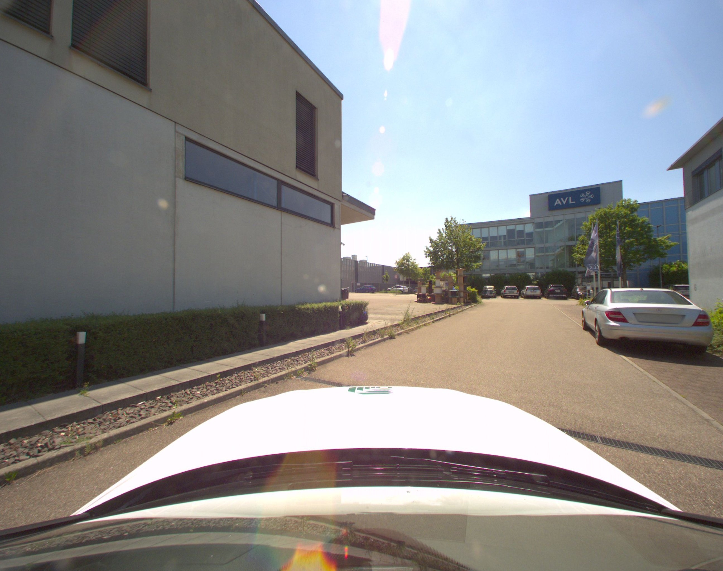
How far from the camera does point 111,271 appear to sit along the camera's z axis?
15.8 feet

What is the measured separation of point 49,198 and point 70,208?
0.82 ft

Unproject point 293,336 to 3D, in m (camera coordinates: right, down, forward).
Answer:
(-1.96, 1.39, 7.27)

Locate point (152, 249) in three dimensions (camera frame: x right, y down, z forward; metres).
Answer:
(-4.26, -0.68, 5.38)

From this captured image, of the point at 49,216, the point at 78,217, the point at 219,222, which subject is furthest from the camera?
the point at 219,222

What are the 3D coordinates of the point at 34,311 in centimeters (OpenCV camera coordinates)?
(-500, 42, 408)

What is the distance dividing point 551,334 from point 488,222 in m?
37.5

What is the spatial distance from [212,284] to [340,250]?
5327 mm

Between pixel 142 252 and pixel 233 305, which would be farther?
pixel 233 305

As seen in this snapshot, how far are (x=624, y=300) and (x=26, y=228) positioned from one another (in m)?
11.4

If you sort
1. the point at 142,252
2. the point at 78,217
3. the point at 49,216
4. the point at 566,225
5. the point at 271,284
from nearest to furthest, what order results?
the point at 49,216
the point at 78,217
the point at 142,252
the point at 271,284
the point at 566,225

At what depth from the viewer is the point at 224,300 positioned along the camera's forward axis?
6608mm

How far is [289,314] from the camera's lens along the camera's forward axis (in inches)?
268

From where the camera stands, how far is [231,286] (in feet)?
22.3

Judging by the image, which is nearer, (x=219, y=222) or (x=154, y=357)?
(x=154, y=357)

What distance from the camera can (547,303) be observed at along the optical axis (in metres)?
23.4

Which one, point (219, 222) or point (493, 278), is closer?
point (219, 222)

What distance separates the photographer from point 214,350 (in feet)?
17.2

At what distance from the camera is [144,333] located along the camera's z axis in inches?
167

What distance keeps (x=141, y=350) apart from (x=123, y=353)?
0.71 feet

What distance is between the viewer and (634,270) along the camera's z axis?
33952 millimetres

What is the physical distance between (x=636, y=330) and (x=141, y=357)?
949 cm

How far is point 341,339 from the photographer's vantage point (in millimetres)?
6937
